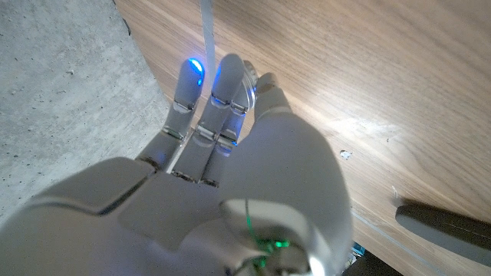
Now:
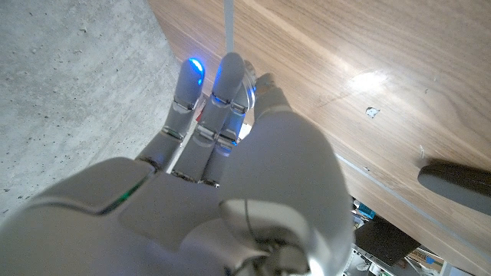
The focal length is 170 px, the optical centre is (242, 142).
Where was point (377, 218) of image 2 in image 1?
[367, 254]
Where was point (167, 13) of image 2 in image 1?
[156, 58]
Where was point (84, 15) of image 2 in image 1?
[73, 60]
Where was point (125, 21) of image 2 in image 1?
[114, 64]
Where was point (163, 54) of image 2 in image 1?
[151, 91]
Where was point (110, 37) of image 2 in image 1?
[97, 78]
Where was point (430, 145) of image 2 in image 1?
[400, 186]
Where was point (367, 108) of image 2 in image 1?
[340, 151]
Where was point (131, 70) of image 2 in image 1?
[117, 107]
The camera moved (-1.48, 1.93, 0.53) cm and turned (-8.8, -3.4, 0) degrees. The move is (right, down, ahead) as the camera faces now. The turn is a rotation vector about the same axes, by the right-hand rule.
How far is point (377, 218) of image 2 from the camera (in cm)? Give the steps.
Match in image 1: (367, 254)
Lens distortion: small, but non-square pixels can throw off triangulation
Depth ~ 95.0 cm
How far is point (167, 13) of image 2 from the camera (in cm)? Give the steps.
Match in image 1: (156, 58)
Lens distortion: small, but non-square pixels can throw off triangulation
Depth ~ 37.4 cm
